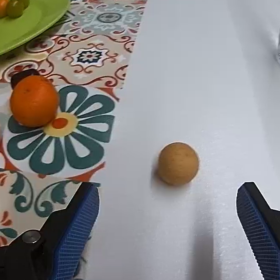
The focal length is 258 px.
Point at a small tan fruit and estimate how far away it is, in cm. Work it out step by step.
Position in the image: (178, 163)
Edge pixels: (172, 185), (183, 143)
Apparent span = sqrt((183 - 172)**2 + (185 - 143)**2) = 43 px
True span ~ 2.7 cm
Depth = focal length * true span / apparent span = 258 * 2.7 / 43 = 16.2 cm
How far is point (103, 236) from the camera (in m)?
0.14
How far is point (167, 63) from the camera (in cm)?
24.9
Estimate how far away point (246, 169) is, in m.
0.17
